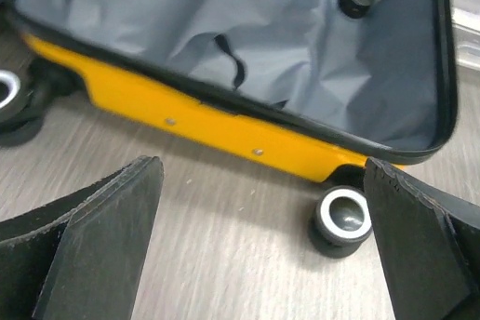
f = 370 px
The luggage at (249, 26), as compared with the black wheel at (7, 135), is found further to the right in the image.
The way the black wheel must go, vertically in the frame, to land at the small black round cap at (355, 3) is up.
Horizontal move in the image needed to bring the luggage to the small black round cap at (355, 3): right.
